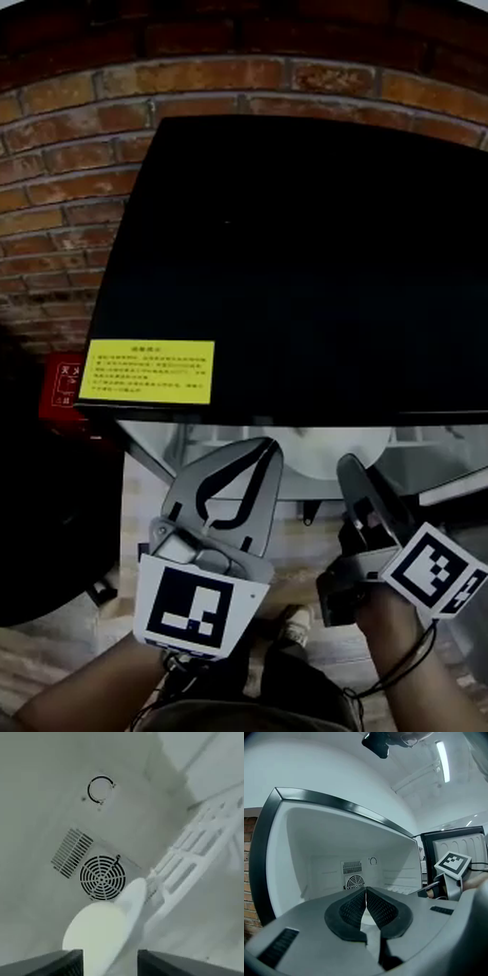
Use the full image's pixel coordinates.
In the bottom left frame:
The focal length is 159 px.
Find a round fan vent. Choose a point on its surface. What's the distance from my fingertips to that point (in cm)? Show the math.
Where the fingertips would meet: pixel (97, 949), depth ≈ 10.7 cm
Round fan vent: pixel (101, 877), depth ≈ 28.2 cm
Ahead = object depth - fingertip depth = 28.2 - 10.7 = 17.5 cm
Right of the fingertips ≈ -0.3 cm
Down from the fingertips ≈ -4.8 cm
Distance = sqrt(ahead^2 + right^2 + down^2) = sqrt(17.5^2 + (-0.3)^2 + (-4.8)^2) = 18.1 cm
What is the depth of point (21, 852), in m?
0.266
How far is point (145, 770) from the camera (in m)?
0.189
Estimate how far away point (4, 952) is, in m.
0.225
